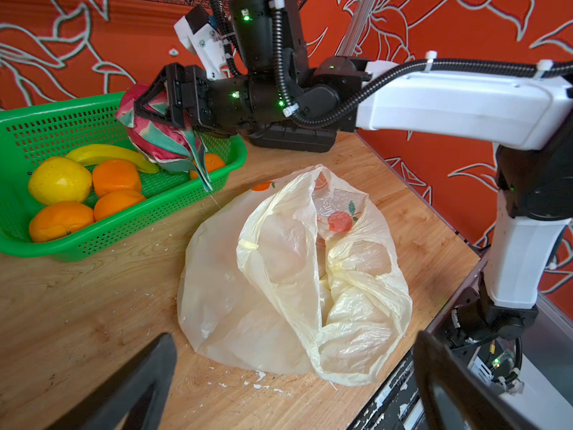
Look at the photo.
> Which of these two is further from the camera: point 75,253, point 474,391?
point 75,253
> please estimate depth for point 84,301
around 14.0 inches
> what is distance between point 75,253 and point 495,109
around 20.9 inches
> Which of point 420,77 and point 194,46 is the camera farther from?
point 194,46
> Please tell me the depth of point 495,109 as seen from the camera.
around 8.5 inches
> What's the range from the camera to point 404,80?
around 9.0 inches
